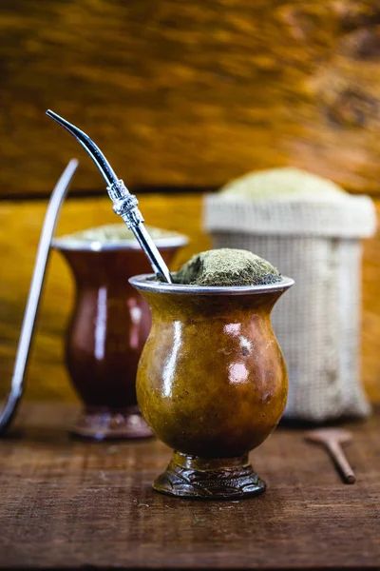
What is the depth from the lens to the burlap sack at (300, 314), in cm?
76.6
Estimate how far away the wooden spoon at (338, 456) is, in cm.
72.0
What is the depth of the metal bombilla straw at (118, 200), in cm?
61.0
